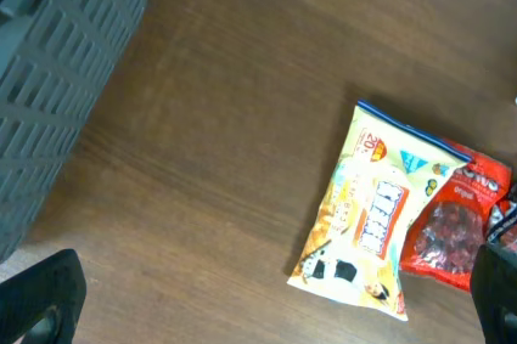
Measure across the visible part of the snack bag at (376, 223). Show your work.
Physical size ≈ 20.4 cm
Edge pixels: (346, 302), (414, 129)
Size in the image = √((414 - 346)² + (302 - 129)²) = 186 px
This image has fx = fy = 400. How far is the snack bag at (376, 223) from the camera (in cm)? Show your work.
Distance = focal length · physical size / size in the image = 400 · 20.4 / 186 = 43.9 cm
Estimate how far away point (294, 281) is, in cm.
44.0
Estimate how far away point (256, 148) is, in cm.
46.0
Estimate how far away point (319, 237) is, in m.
0.441
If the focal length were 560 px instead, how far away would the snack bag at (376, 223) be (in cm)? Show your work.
Distance = focal length · physical size / size in the image = 560 · 20.4 / 186 = 61.4 cm
